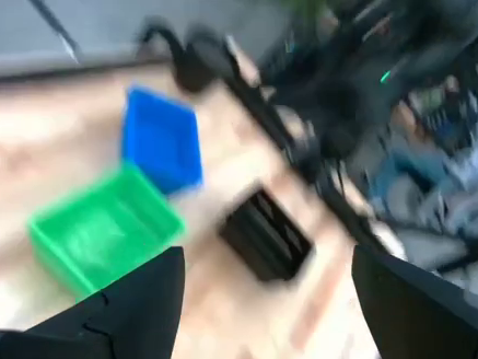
How far to the side of the end effector does the green basket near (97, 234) lie? Reply in plain English. To line the gripper up with the green basket, it needs to move 19.0 cm to the left.
By how much should the gripper move forward to bring its tips level with the green basket? Reply in plain English. In the pointing direction, the distance still to close between the jaws and the green basket is 31.8 cm.
